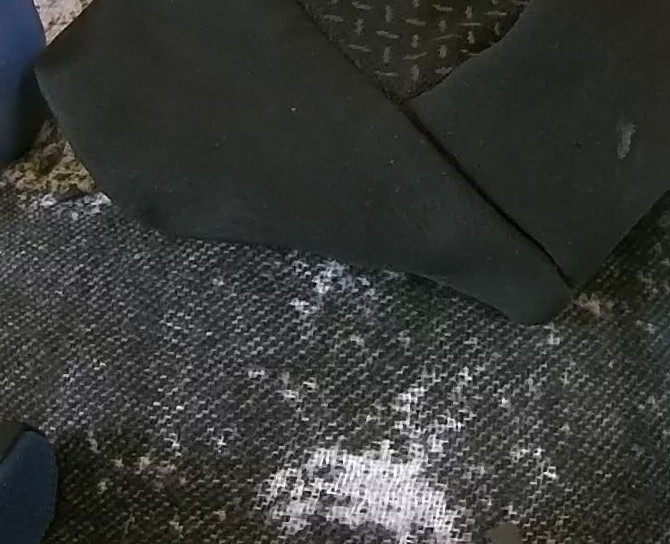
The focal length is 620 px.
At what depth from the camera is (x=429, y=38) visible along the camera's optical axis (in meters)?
0.092

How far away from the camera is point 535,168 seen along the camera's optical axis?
0.090 m

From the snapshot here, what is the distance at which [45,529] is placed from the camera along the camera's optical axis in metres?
0.086

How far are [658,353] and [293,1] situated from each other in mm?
83

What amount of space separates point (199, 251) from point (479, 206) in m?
0.052

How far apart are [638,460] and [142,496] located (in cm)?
7.6

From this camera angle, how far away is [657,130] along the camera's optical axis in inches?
3.50

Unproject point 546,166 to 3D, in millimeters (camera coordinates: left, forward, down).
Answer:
(-30, 89, -15)

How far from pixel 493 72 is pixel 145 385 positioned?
73 millimetres

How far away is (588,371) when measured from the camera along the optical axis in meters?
0.100

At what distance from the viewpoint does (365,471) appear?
0.093m

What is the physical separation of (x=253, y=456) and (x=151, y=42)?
6.6 cm

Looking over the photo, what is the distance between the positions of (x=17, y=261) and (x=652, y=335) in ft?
0.384

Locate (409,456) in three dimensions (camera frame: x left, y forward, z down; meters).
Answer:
(-0.011, 0.094, 0.028)

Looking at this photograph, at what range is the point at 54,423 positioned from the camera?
99 mm

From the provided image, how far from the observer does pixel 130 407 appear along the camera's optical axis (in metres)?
0.100

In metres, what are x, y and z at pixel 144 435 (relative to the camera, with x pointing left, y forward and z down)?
(0.030, 0.098, 0.026)

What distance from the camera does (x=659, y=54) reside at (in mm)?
87
